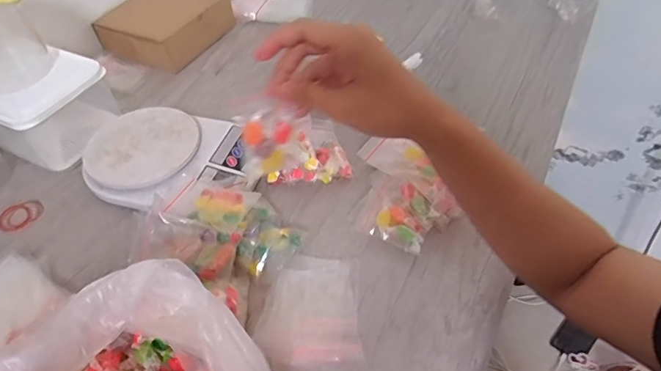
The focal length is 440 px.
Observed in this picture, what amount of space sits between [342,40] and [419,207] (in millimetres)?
212

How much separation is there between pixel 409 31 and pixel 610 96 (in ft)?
1.552

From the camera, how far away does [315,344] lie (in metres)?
0.374

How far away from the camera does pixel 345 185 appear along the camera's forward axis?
51.0cm

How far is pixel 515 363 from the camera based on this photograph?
43.28 inches

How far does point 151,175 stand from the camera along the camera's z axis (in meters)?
0.496

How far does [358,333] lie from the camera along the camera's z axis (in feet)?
1.263

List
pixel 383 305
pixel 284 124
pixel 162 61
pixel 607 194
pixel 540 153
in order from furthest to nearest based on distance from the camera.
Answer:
1. pixel 607 194
2. pixel 162 61
3. pixel 540 153
4. pixel 383 305
5. pixel 284 124

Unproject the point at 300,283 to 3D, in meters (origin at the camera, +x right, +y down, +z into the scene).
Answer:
(-0.029, 0.094, 0.426)

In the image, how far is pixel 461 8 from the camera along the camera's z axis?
2.517 ft

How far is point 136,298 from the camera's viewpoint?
0.959 feet

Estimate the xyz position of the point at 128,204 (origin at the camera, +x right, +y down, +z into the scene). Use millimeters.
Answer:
(-228, 22, 497)

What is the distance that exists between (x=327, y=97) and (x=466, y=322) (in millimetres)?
244

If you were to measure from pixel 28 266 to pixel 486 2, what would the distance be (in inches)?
28.62

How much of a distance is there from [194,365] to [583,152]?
3.349 ft

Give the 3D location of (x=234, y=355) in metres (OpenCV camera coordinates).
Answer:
(-0.064, 0.113, 0.294)

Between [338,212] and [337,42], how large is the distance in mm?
236

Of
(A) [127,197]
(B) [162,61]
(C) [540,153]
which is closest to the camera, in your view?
(A) [127,197]

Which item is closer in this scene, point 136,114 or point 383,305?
point 383,305

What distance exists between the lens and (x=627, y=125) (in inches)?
37.17

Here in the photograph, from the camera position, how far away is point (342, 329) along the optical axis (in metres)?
0.387

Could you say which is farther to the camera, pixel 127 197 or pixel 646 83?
pixel 646 83
